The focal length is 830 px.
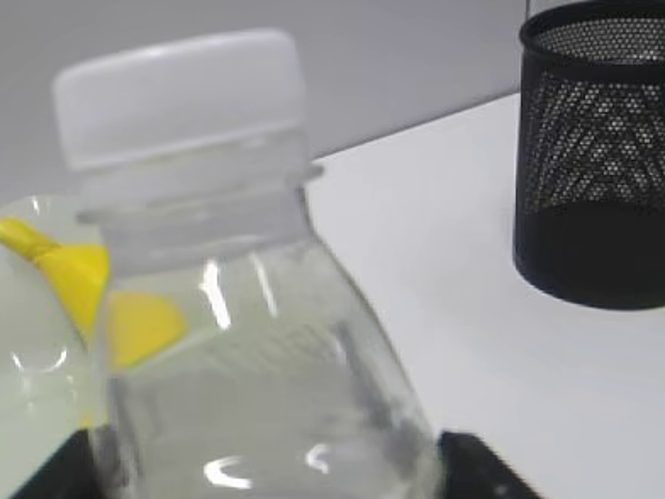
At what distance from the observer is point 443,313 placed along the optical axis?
34.5 cm

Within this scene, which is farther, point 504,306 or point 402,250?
point 402,250

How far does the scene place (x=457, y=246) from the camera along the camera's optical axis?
387 mm

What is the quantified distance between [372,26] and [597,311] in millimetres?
215

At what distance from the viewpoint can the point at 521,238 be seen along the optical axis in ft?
1.178

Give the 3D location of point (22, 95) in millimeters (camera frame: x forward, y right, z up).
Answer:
(386, -146, 73)

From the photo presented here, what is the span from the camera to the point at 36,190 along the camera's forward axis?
1.342ft

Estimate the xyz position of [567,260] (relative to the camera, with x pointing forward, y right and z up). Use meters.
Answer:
(0.339, 0.092, -0.004)

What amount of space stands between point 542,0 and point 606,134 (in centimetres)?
25.4

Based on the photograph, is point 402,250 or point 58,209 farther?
point 402,250

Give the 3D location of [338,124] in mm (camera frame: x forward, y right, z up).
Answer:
(487, 3, 72)

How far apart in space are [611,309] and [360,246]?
0.369 ft

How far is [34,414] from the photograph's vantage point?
304 mm

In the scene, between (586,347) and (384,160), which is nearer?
(586,347)

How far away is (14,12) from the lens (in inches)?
14.52

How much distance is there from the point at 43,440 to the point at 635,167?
0.233 metres

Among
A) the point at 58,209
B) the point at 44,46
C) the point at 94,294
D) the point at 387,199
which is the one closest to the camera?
the point at 94,294

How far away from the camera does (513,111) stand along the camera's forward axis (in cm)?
51.9

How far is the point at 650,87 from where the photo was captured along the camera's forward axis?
0.294 meters

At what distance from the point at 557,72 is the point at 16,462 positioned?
23.6 centimetres

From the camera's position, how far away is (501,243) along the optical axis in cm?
38.7

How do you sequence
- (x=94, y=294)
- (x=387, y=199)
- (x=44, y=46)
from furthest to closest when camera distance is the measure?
(x=387, y=199) > (x=44, y=46) > (x=94, y=294)

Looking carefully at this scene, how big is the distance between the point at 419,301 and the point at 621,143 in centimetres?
9.9
